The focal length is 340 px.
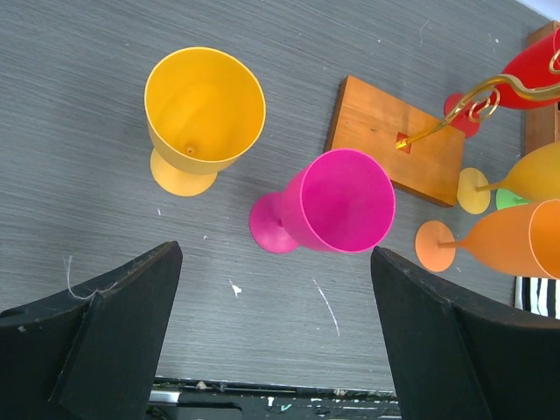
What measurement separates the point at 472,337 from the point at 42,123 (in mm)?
409

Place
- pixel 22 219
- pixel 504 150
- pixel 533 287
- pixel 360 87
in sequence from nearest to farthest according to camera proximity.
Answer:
pixel 22 219 → pixel 360 87 → pixel 533 287 → pixel 504 150

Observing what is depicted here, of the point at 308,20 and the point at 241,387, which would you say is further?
the point at 308,20

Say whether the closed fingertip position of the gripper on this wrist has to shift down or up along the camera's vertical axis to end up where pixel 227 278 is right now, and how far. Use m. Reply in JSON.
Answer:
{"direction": "down", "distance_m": 0.059}

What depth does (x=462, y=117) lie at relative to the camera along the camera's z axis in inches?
21.48

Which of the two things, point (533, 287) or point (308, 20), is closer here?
point (308, 20)

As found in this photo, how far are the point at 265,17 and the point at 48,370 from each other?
1.574 feet

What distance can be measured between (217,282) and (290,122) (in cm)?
21.8

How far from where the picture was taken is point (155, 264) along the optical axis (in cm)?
11.9

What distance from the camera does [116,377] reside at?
3.62 inches

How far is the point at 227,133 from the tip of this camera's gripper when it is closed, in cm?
19.2

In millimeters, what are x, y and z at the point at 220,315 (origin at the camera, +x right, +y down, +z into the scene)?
(-66, 116, 382)

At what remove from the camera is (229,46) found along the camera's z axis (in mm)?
427

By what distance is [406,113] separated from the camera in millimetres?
484

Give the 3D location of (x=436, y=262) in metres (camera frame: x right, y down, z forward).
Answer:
(0.225, 0.073, 0.492)

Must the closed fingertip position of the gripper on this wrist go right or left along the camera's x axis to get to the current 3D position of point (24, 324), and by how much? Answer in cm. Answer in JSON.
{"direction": "left", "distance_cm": 4.3}

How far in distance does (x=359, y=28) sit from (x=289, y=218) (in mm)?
366

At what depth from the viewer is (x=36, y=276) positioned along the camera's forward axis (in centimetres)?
32.7

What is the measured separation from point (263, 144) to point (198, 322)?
221mm

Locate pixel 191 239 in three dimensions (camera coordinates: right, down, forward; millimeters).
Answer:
(-99, 31, 381)

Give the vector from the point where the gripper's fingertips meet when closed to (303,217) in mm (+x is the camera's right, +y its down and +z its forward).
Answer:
(19, -13, 102)

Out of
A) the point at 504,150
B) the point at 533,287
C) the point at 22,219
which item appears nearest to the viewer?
the point at 22,219

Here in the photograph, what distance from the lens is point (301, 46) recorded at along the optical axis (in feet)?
1.517

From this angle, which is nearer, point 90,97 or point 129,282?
point 129,282

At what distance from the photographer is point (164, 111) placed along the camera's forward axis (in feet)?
0.951

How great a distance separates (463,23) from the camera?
58.2 centimetres

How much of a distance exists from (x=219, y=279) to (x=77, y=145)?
0.675 feet
